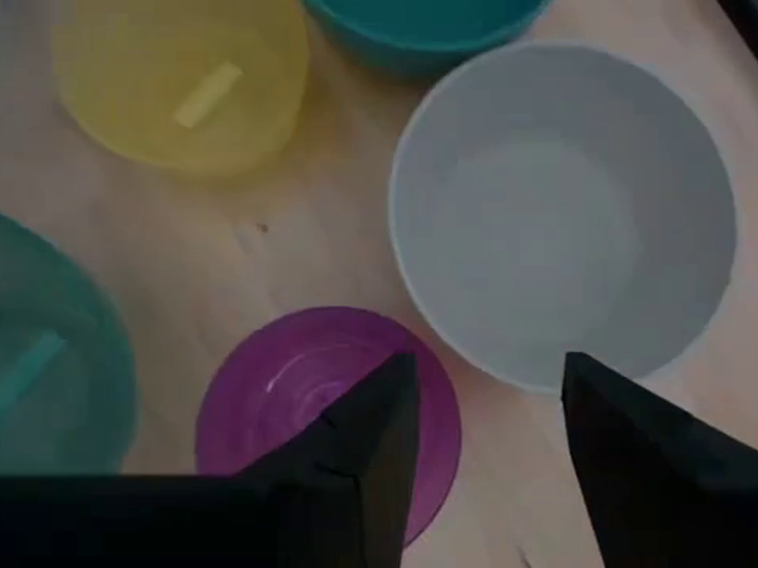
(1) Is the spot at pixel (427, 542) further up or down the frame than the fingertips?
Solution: Down.
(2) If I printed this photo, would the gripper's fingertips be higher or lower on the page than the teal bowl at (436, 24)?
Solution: Lower.
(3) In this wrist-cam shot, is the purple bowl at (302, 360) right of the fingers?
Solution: No.
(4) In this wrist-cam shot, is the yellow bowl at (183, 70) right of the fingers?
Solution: No.
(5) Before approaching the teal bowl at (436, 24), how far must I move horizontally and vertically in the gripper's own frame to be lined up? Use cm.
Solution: left by 1.0; up by 9.4
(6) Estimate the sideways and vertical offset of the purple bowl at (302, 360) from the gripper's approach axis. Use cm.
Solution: left by 7.9; down by 7.3
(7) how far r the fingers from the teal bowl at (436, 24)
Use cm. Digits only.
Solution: 25.7
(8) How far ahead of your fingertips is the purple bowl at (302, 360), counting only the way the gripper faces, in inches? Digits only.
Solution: 5.4
